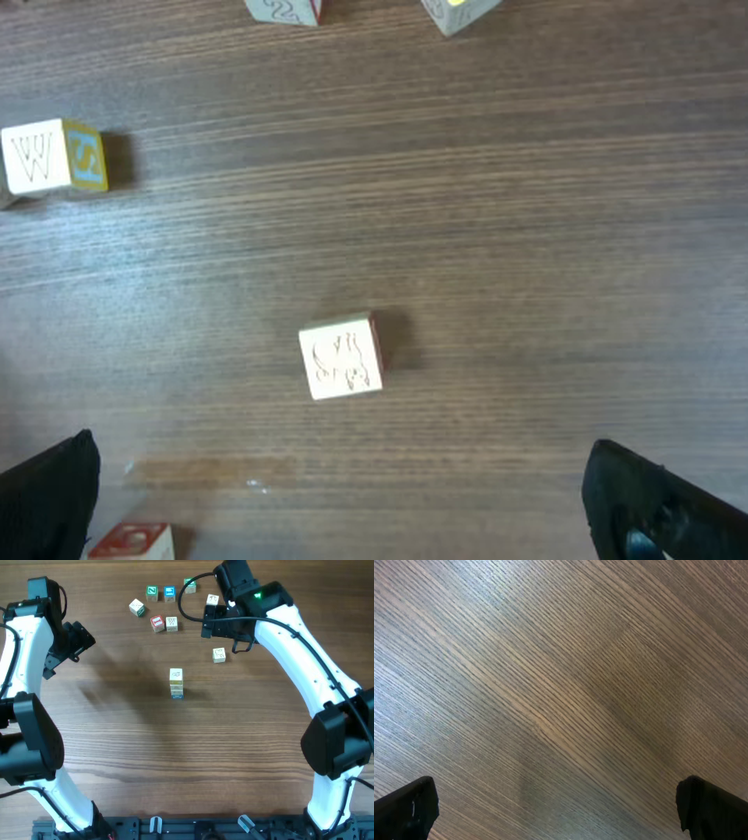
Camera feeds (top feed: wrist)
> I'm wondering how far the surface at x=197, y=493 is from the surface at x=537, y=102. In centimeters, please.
My estimate is 24.8 centimetres.
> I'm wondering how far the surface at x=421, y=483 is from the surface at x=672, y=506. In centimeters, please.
My estimate is 18.2 centimetres.
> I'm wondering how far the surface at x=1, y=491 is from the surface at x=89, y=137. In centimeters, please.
My estimate is 20.5 centimetres.
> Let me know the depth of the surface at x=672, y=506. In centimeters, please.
Its depth is about 7.4 centimetres.
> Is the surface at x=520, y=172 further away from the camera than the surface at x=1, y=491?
yes
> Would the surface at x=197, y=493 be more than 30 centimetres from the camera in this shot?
no
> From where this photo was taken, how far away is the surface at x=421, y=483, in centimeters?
24.3 centimetres from the camera.
